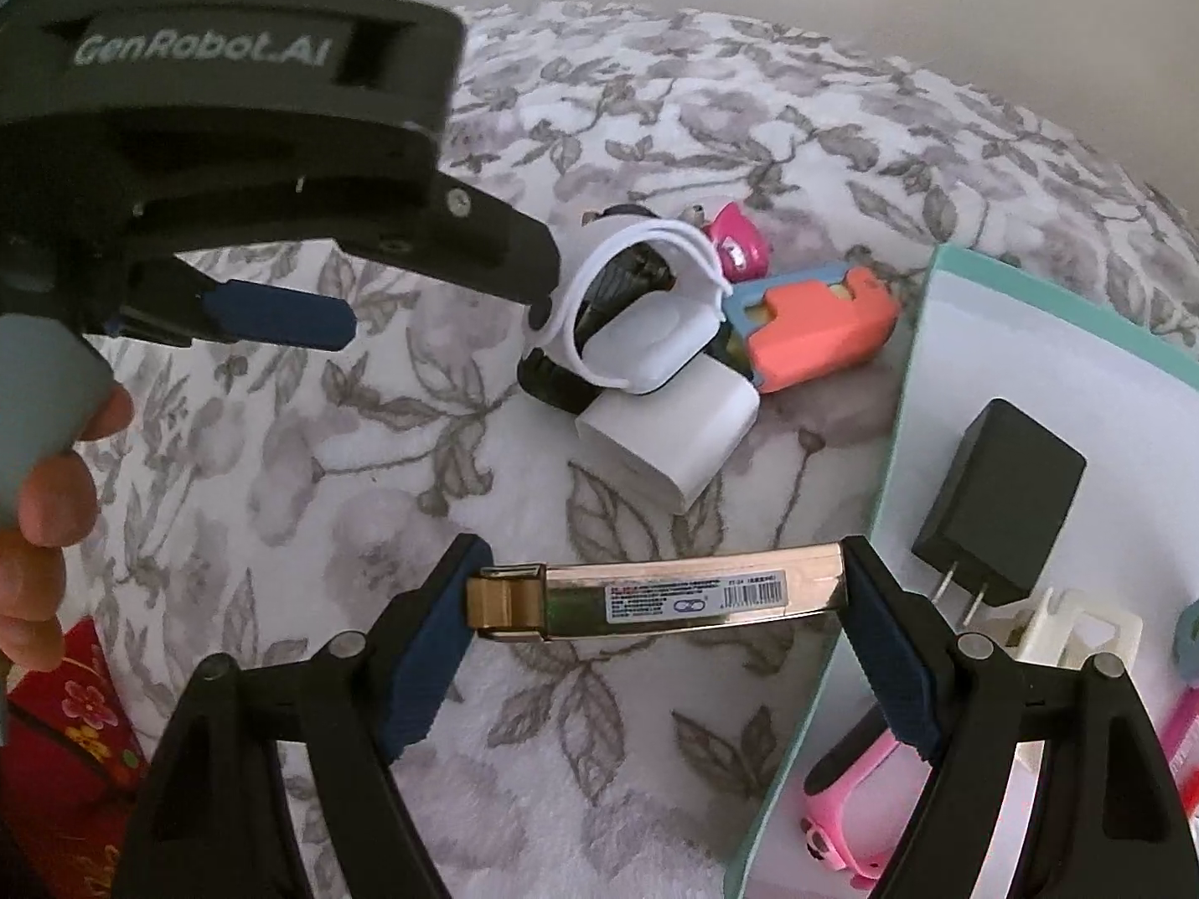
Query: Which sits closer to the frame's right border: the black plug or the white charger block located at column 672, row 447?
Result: The black plug.
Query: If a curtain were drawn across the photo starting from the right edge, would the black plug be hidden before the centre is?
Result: Yes.
